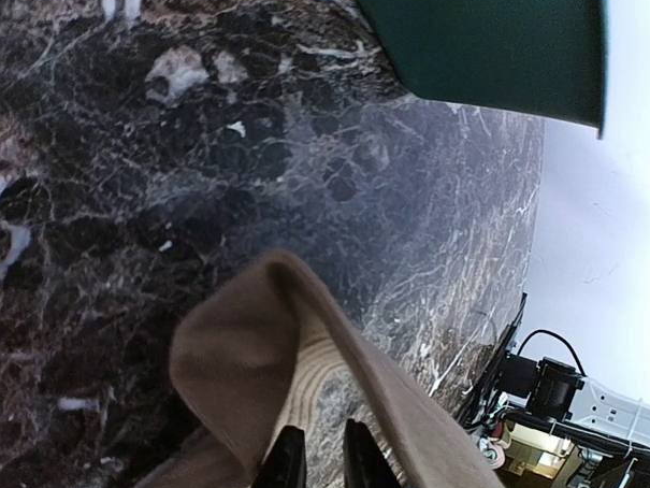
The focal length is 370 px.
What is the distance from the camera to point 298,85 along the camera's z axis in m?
0.10

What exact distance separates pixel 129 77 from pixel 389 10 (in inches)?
3.45

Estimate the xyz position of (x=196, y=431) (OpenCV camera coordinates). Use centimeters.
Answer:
(-4.0, 5.9, 10.0)

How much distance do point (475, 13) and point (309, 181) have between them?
7.6 cm

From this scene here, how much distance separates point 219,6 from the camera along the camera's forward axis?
0.254ft

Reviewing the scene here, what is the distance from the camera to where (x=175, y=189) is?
3.24 inches

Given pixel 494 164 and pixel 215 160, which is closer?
pixel 215 160

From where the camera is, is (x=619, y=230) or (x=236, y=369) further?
(x=619, y=230)

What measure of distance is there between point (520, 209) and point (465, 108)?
0.26 m

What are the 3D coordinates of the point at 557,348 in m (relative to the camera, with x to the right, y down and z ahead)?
(0.482, 0.216, 0.640)

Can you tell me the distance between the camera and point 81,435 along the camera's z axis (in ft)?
0.23

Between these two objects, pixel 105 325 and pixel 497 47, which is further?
pixel 497 47

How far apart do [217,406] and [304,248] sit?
58mm

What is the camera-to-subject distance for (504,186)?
1.072 feet

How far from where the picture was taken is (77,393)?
0.228ft

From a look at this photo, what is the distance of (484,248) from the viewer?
0.995 feet

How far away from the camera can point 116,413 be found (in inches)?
3.09

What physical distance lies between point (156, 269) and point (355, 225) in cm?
8.0

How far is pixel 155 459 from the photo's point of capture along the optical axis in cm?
8.9

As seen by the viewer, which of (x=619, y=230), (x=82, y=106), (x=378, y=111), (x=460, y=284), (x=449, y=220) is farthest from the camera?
(x=619, y=230)

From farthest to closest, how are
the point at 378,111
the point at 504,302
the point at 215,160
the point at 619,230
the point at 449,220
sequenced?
1. the point at 619,230
2. the point at 504,302
3. the point at 449,220
4. the point at 378,111
5. the point at 215,160

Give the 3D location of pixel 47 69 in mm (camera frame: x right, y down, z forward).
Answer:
(-54, -34, 52)

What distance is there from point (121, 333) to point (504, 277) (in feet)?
1.43
